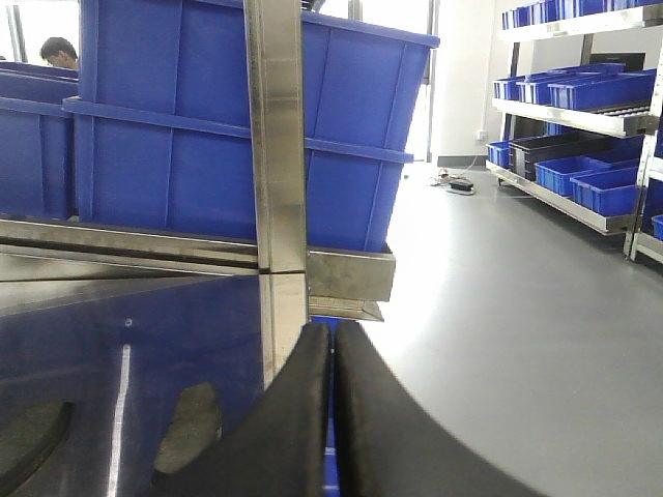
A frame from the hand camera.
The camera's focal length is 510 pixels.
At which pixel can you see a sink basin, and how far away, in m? I'd need a view that shows the sink basin, and this one doesn't.
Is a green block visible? no
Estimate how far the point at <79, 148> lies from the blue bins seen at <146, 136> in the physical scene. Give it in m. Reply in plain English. The segment joining the blue bins seen at <146, 136> and the point at <79, 148> has a length of 0.092 metres.
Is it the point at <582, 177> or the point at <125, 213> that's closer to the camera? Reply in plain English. In this photo, of the point at <582, 177> and the point at <125, 213>, the one closer to the camera is the point at <125, 213>.
